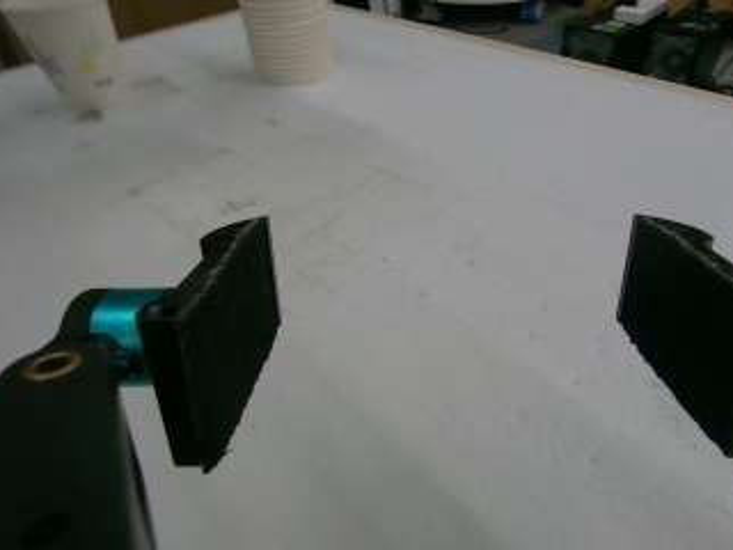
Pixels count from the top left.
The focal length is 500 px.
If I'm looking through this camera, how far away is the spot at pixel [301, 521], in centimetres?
Somewhere near 16.4 centimetres.
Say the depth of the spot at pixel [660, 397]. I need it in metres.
It's 0.181 metres away.
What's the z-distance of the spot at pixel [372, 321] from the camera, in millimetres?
It's roughly 225 millimetres from the lens.
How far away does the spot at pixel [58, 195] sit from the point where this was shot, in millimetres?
Depth: 335 millimetres.
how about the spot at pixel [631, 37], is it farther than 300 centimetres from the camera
no
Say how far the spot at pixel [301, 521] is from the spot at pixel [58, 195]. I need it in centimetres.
approx 27.7 centimetres
